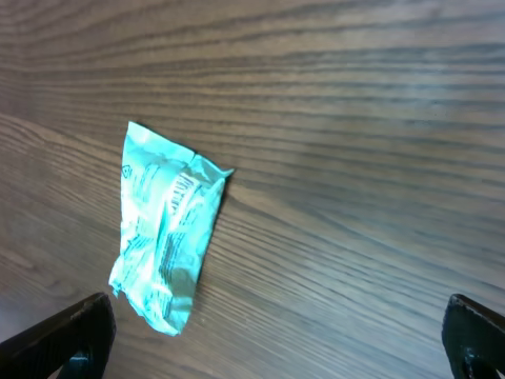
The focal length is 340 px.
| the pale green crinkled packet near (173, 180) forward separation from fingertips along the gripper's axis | 12.1 cm |
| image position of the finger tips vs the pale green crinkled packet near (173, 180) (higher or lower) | Lower |
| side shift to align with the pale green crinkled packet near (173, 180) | Left by 6.5 cm |
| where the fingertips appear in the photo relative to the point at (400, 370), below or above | Above |
